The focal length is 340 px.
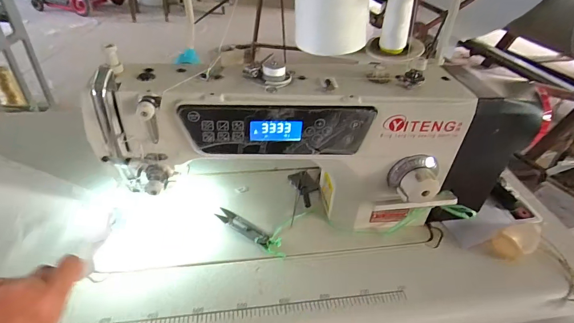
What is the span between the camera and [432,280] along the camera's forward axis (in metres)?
0.443

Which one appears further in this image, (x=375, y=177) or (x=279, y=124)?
(x=375, y=177)

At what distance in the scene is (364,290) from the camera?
0.424m

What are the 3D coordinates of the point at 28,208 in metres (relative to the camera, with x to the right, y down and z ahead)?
(-0.298, 0.054, 0.395)

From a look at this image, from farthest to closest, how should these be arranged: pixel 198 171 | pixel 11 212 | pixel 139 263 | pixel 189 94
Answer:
pixel 198 171 > pixel 139 263 > pixel 11 212 > pixel 189 94

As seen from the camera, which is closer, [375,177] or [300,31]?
[375,177]

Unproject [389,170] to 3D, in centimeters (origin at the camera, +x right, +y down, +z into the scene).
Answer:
(13.0, 1.2, 43.5)

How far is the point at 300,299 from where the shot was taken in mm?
408

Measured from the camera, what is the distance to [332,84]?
377mm

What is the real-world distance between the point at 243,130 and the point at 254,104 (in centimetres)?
3.2

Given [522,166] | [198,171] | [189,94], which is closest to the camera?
[189,94]

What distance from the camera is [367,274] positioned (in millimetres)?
441

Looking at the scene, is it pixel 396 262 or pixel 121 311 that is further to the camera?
pixel 396 262

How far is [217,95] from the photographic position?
34.7cm

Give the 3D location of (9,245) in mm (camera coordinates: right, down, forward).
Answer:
(-296, 90, 366)

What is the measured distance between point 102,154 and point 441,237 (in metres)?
0.450

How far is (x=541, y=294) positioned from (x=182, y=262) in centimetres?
45.5

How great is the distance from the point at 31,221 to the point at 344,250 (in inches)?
14.94

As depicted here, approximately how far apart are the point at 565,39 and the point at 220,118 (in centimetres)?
167.3

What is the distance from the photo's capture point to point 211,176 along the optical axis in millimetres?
572

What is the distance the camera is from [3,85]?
1865mm

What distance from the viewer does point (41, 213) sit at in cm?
40.5

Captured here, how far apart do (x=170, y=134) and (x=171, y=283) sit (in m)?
0.189
